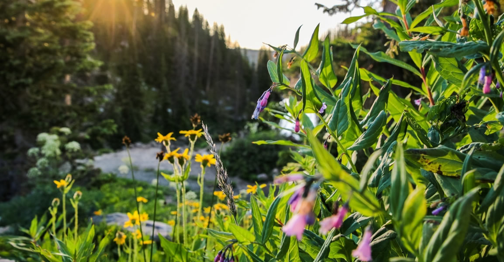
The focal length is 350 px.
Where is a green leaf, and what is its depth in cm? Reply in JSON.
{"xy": [444, 48], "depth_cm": 38.5}
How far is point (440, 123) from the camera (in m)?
0.463
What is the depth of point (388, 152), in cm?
42.7
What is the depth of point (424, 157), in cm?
38.2
